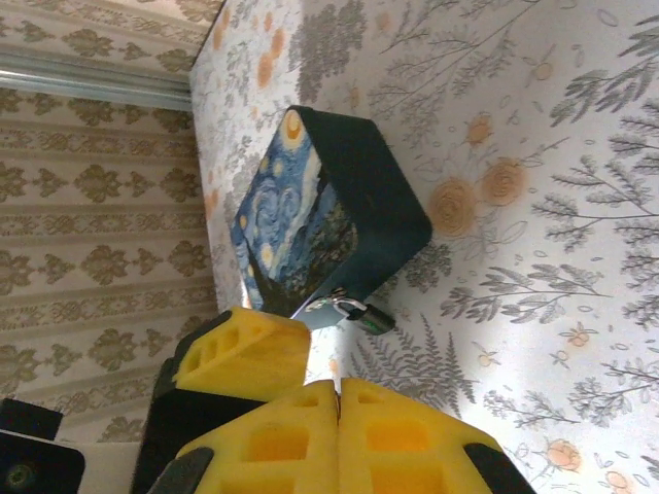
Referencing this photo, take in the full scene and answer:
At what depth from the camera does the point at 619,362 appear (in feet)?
0.659

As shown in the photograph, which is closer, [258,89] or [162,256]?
[258,89]

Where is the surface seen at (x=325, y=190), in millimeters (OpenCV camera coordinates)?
(-4, -37, 270)

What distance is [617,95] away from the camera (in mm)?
194

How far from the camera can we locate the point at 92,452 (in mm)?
166

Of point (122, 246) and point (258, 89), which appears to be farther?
point (122, 246)

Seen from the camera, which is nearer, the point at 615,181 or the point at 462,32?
the point at 615,181

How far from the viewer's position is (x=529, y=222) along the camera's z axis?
23.4cm

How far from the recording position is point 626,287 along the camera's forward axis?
0.644 ft

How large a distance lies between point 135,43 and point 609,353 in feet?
2.479

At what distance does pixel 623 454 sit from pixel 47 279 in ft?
2.399

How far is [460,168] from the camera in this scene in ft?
0.886

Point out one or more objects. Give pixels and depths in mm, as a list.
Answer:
- blue swirly-painted box (309,206): 288 mm

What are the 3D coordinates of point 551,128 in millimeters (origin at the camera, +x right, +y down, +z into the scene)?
(121, -66, 221)

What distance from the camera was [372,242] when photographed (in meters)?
0.256

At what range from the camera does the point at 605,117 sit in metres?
0.199

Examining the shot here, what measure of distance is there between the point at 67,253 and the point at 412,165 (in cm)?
60.0

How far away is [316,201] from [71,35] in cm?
59.1
